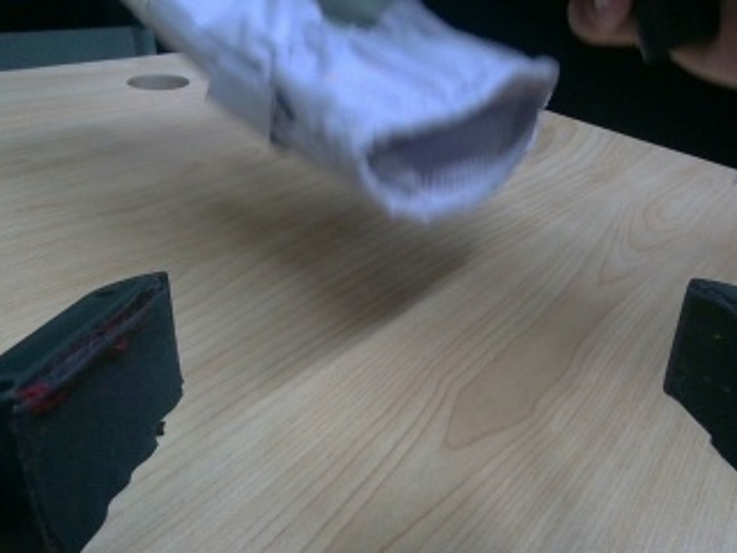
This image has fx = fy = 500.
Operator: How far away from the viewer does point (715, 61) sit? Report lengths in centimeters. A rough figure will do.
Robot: The depth is 16 cm.
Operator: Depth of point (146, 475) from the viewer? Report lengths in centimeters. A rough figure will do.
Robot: The camera is 14 cm from point (146, 475).
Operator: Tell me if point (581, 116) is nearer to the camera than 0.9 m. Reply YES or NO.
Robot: YES
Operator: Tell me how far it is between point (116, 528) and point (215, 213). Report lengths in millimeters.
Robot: 164 mm
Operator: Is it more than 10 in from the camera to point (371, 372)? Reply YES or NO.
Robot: NO
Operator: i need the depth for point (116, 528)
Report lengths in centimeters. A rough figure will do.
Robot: It's 13 cm away.
